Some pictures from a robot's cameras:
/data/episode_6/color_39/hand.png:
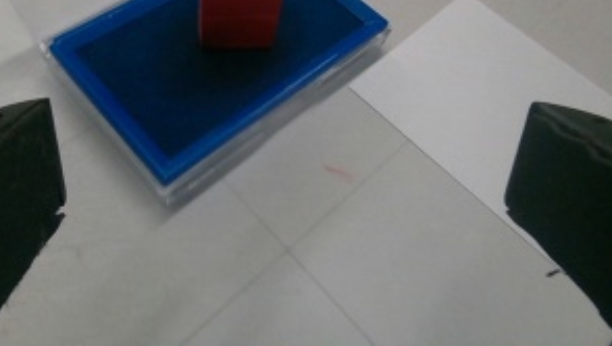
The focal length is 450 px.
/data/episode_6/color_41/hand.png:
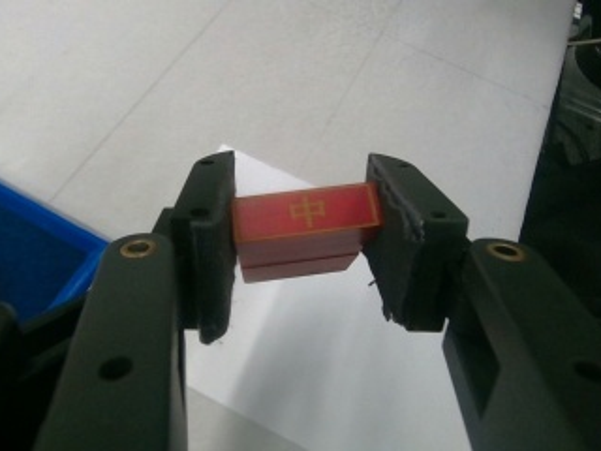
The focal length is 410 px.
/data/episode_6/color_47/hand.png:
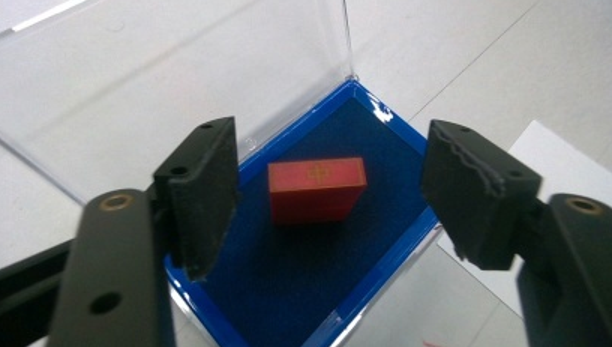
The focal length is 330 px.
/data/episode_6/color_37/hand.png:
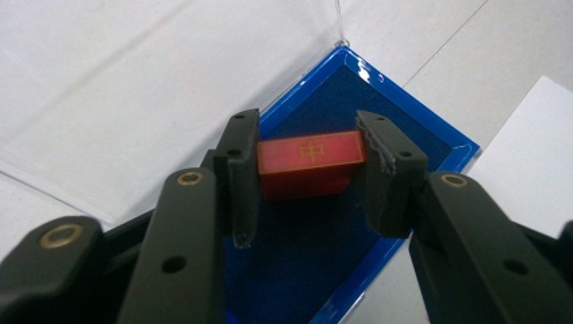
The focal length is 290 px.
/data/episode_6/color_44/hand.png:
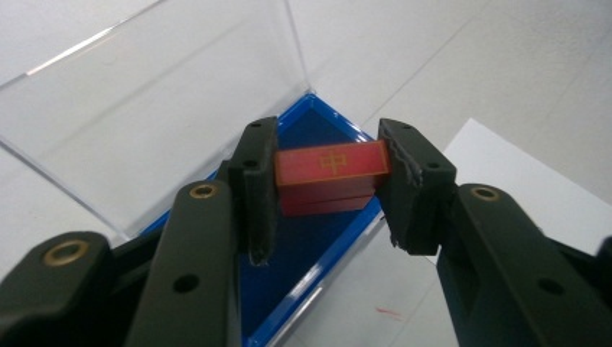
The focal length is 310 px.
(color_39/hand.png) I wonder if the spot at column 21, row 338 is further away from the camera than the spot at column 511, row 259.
No.
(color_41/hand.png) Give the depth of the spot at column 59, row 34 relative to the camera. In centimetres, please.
21.6
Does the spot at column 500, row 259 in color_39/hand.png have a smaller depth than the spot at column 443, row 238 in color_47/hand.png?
No.
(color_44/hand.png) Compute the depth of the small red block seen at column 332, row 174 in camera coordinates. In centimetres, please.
9.7
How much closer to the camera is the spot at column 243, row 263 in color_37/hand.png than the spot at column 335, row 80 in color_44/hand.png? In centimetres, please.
11.0
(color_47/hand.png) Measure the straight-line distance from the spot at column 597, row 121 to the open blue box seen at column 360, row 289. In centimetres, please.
18.4
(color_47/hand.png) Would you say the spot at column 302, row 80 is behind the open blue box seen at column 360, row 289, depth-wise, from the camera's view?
Yes.
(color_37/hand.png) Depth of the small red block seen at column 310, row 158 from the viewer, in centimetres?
9.8
